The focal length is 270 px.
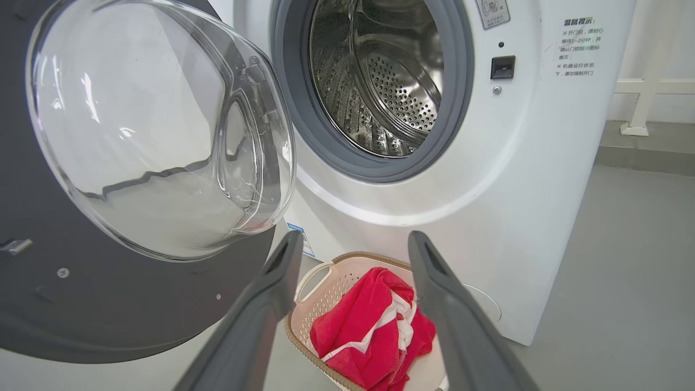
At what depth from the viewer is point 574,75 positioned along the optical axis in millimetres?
231

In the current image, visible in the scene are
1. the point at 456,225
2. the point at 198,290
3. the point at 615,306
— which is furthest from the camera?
the point at 615,306

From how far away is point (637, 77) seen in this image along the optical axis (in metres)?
0.80

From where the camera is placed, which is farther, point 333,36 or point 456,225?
point 333,36

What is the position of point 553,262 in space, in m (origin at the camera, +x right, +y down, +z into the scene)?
(0.267, 0.089, 0.339)

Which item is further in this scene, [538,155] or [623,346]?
[623,346]

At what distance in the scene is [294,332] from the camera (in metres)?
0.45

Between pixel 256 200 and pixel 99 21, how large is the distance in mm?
200

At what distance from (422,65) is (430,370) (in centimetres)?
64.5

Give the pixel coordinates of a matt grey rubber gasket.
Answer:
[293,106]

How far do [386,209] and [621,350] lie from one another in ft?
1.52

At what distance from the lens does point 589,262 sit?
57.8 centimetres

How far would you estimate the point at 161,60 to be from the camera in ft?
0.73

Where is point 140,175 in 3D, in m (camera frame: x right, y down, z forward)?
(-0.164, -0.014, 0.209)

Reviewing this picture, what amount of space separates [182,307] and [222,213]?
0.10m

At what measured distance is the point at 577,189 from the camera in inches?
10.93

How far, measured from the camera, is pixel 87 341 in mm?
189

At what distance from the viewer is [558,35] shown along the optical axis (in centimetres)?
22.3
